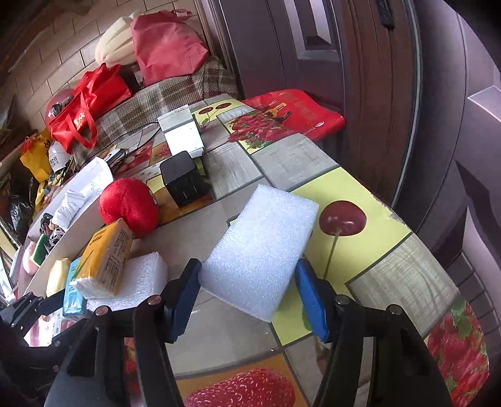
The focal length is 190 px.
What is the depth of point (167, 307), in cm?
7.0
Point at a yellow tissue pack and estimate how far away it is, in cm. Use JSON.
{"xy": [98, 273], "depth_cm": 10.8}
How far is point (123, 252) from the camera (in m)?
0.147
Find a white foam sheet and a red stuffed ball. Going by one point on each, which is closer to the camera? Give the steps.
White foam sheet: pixel (247, 270), depth ≈ 11.1 cm
Red stuffed ball: pixel (127, 198), depth ≈ 15.5 cm
Comparison: 11.1 < 15.5
Closer: white foam sheet
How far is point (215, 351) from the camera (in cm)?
10.2
